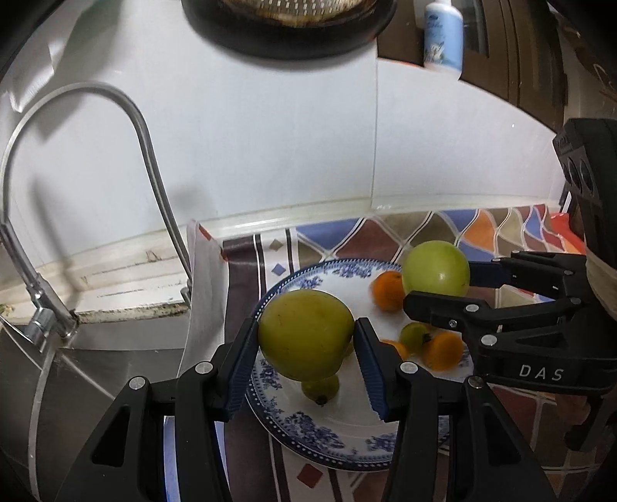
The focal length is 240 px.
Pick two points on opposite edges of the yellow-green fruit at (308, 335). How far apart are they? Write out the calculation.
Actual size ≈ 4.2 cm
Opposite edges: (260, 317), (345, 349)
Apparent size = √((345 - 260)² + (349 - 317)²) = 91 px
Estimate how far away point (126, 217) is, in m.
0.243
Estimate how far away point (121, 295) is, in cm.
26.3
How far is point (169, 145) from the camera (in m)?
0.208
